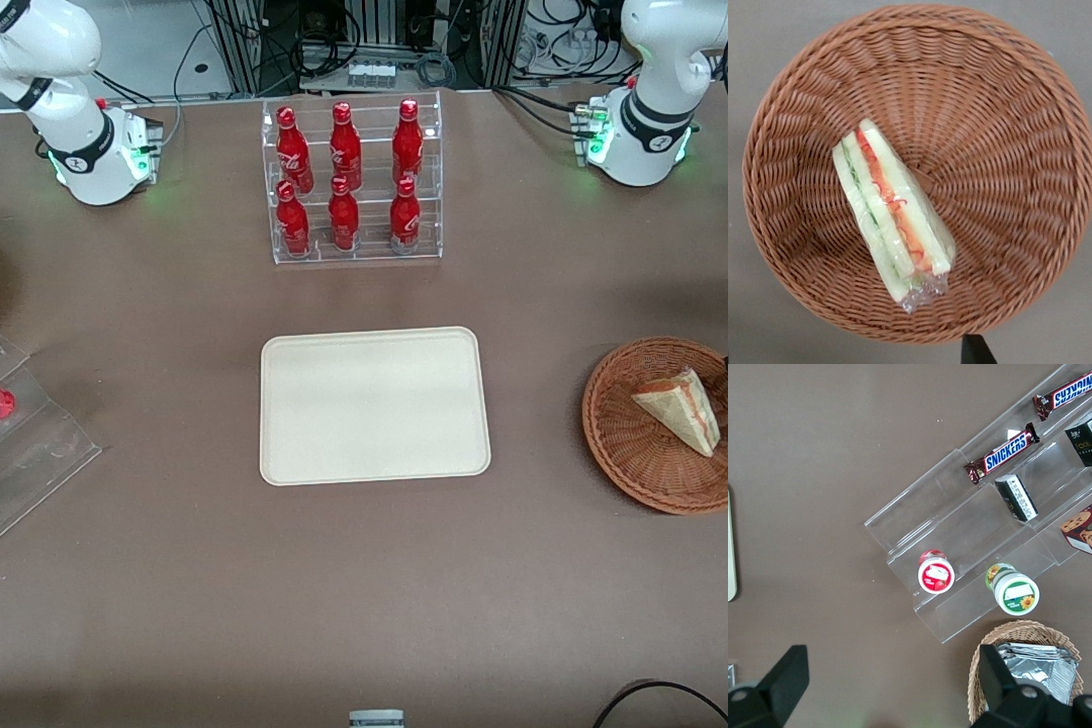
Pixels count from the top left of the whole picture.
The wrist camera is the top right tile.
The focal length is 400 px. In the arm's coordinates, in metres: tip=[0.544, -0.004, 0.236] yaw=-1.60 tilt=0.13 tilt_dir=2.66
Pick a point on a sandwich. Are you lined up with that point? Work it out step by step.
Sandwich: at (890, 207)
Where the gripper would land: (871, 227)
Offset right in the image ~ 0.015 m
Offset up in the image ~ 0.014 m
Image right, in the arm's axes = (cos(yaw), sin(yaw)) = (cos(-1.60), sin(-1.60)) = (-0.029, -1.000)
Image up, in the arm's axes = (-sin(yaw), cos(yaw)) = (1.000, -0.029)
Move = offset right * image right + offset up * image up = 0.015 * (-0.029, -1.000) + 0.014 * (1.000, -0.029) = (0.014, -0.015) m
Goal = tip + move = (0.544, -0.004) + (0.014, -0.015) = (0.558, -0.019) m
Length of the move = sqrt(0.014**2 + (-0.015)**2) = 0.021 m
Lined up (within 0.02 m)? 0.021 >= 0.02, so no
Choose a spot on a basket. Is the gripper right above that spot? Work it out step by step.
Basket: at (1017, 146)
Where the gripper would land: (871, 227)
Offset right in the image ~ 0.128 m
Offset up in the image ~ 0.051 m
Image right, in the arm's axes = (cos(yaw), sin(yaw)) = (cos(-1.60), sin(-1.60)) = (-0.029, -1.000)
Image up, in the arm's axes = (-sin(yaw), cos(yaw)) = (1.000, -0.029)
Move = offset right * image right + offset up * image up = 0.128 * (-0.029, -1.000) + 0.051 * (1.000, -0.029) = (0.047, -0.129) m
Goal = tip + move = (0.544, -0.004) + (0.047, -0.129) = (0.591, -0.133) m
Length of the move = sqrt(0.047**2 + (-0.129)**2) = 0.137 m
Lined up (within 0.02 m)? 0.137 >= 0.02, so no
